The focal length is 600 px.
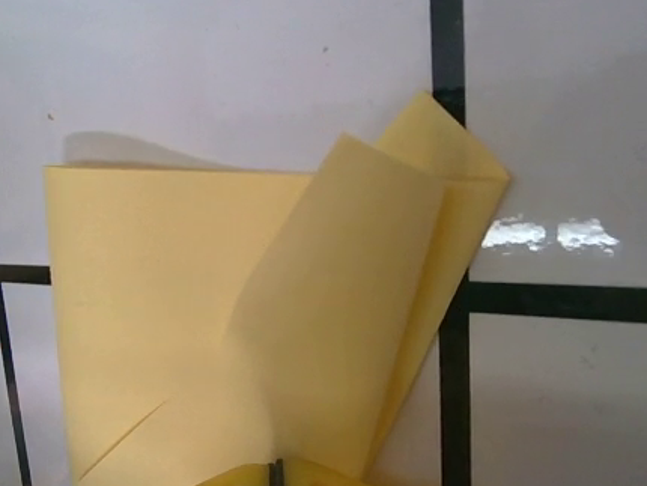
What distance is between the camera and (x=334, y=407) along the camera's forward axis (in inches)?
3.37

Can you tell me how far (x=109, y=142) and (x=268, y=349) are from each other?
4.6 cm

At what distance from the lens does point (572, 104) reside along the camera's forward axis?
2.69 inches

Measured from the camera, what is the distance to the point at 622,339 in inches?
2.72

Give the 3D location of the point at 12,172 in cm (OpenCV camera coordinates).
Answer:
(-6.3, -1.4, 11.5)

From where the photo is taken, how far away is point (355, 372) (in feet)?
0.273

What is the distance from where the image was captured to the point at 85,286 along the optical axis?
107 millimetres

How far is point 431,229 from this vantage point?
0.244ft

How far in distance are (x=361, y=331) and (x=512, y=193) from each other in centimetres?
2.6

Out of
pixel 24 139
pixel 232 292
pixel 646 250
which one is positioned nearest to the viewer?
pixel 646 250

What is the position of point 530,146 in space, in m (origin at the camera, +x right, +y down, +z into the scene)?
(0.023, -0.011, 0.071)

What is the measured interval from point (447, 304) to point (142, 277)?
5.2 cm

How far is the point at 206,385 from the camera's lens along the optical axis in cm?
9.6

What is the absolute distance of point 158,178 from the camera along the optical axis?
0.094 metres

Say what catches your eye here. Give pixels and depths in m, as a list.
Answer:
- paper (160, 301): 0.098 m

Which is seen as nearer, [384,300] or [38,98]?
[384,300]

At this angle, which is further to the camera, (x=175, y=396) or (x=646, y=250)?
(x=175, y=396)

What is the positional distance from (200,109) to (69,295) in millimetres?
47
